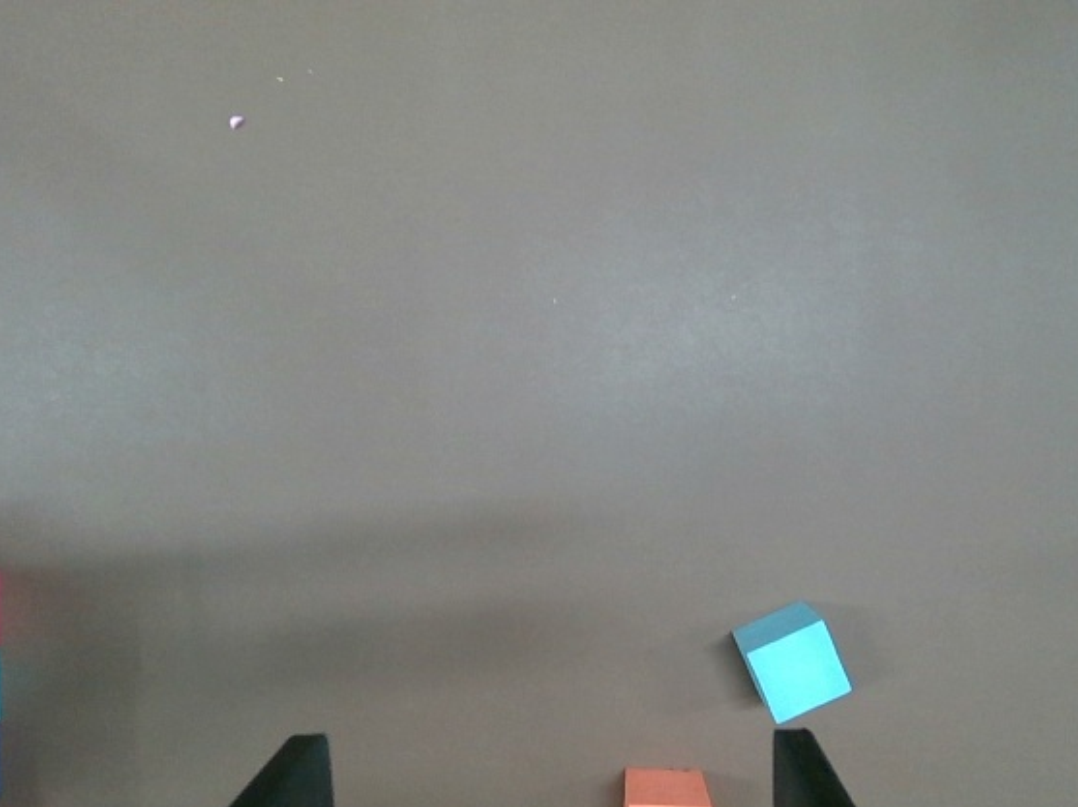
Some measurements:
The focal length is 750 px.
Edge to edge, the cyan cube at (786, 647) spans 6.3 centimetres.
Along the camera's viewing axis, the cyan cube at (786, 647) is 54.2 centimetres out.
